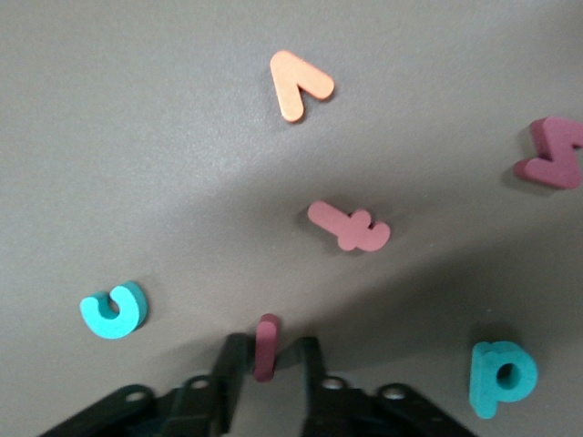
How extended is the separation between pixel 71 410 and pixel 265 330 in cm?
10.1

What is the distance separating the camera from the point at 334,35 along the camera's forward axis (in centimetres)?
13.7

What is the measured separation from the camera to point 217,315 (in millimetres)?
154

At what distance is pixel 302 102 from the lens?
5.53 inches

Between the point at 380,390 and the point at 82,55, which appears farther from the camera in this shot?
the point at 82,55

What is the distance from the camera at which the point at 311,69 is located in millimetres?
133

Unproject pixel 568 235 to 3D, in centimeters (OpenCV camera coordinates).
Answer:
(11.4, 0.5, 14.6)

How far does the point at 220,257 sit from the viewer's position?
0.494 feet

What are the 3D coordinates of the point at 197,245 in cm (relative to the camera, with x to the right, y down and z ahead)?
(-4.1, 1.0, 15.0)

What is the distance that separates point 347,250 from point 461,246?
0.048 m

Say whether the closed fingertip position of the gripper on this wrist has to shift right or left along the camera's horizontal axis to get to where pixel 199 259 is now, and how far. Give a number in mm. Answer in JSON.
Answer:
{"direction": "left", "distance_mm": 30}

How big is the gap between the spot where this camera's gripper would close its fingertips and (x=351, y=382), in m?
0.038

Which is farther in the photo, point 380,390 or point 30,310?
point 30,310

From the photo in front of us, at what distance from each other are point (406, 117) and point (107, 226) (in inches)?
5.22

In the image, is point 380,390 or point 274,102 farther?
point 274,102

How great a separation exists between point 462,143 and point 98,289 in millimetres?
166

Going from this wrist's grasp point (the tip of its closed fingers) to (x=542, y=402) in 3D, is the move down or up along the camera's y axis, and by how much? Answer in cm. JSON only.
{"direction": "down", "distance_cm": 1.8}

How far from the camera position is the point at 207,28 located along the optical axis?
0.138 metres

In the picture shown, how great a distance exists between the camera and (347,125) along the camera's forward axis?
14.2 cm

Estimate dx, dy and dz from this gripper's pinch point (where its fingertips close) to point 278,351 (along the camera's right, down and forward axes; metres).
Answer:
(0.003, -0.005, -0.008)

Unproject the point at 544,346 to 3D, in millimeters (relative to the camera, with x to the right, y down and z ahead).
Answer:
(109, 54, 153)

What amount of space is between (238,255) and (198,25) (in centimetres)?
9.4

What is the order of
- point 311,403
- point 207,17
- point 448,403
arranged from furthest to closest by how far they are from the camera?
point 448,403 → point 207,17 → point 311,403

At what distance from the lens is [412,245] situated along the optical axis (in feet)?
0.485

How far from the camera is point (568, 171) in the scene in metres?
0.137

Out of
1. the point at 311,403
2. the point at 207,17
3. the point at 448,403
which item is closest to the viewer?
the point at 311,403

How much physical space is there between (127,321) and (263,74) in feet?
0.384
